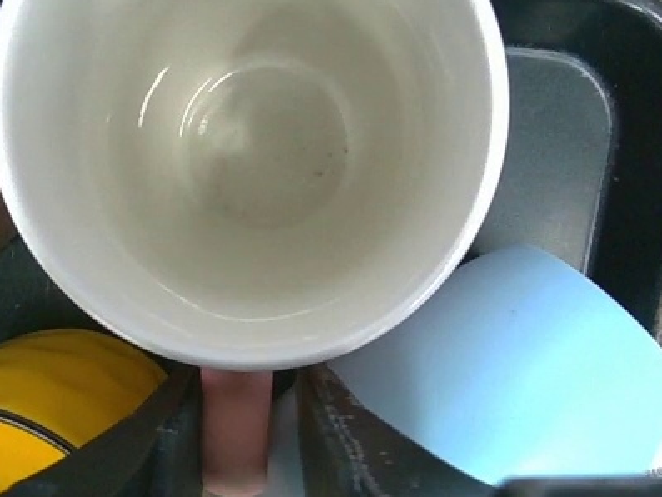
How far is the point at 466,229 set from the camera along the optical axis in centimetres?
10.2

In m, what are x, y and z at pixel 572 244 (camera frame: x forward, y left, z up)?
(0.212, -0.074, 0.001)

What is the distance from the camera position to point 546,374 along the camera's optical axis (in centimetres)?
15.0

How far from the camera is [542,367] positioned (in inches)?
5.91

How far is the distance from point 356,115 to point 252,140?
0.025 m

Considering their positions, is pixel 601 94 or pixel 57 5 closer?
pixel 57 5

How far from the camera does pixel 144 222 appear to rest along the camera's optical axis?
0.126m

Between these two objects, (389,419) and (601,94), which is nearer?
(389,419)

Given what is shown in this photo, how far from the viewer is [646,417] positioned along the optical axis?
155 millimetres

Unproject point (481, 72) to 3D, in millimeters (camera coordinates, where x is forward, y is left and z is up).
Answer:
(105, -23, 27)

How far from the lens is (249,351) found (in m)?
0.102

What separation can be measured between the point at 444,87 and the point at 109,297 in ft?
0.215

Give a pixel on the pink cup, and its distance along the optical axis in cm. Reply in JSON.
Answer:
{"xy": [249, 117], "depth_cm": 15.0}

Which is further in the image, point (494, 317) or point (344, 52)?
point (494, 317)

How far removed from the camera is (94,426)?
0.135 metres

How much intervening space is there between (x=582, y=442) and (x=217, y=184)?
0.100m

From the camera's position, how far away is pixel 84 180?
11.2 centimetres
